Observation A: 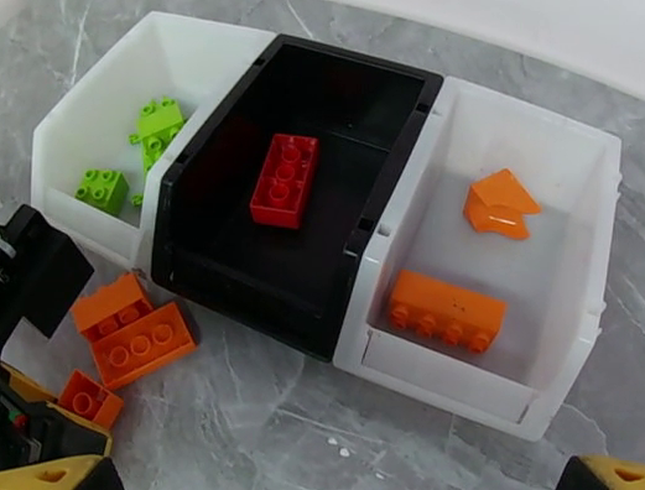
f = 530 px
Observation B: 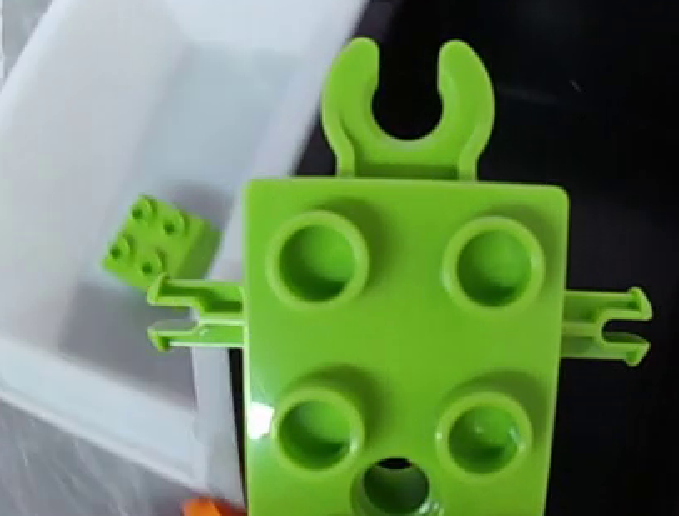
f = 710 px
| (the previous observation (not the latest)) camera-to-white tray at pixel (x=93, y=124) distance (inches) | 13.9 |
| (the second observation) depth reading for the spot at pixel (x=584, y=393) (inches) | 8.3 |
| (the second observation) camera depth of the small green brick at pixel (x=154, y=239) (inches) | 9.7 |
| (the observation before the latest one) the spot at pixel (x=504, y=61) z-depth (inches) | 17.0 |
